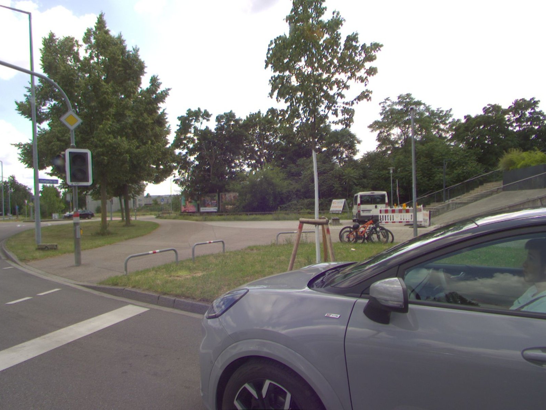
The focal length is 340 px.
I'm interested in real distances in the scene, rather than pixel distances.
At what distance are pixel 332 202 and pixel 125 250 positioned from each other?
3056cm

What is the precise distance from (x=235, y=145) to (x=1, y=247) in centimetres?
3985

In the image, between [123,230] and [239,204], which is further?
[239,204]

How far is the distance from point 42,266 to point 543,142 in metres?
50.0

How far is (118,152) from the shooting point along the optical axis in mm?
16806

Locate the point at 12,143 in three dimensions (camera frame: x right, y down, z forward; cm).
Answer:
(-1413, -322, 1792)

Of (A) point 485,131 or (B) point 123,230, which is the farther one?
(A) point 485,131

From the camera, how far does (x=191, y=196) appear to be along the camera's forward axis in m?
52.9

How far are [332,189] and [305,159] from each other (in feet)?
24.8

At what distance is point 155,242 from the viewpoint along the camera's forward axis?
1460 cm

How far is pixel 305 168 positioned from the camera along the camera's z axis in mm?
50291

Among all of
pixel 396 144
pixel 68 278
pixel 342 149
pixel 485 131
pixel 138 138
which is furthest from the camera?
pixel 342 149

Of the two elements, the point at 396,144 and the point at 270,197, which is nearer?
the point at 270,197

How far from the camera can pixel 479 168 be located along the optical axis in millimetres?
37639

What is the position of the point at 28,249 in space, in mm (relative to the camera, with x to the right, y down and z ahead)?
(-9038, 1576, 12137)

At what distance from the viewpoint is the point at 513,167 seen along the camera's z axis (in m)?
20.5

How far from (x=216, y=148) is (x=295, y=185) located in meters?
14.0

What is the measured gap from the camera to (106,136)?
55.5 feet

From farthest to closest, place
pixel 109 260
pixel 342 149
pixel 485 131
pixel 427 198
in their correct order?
pixel 342 149, pixel 427 198, pixel 485 131, pixel 109 260

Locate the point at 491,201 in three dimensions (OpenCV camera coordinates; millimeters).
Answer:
(12699, -170, 19811)

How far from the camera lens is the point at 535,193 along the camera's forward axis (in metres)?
17.3

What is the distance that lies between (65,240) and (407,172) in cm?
3785

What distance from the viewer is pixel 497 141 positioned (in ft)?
128
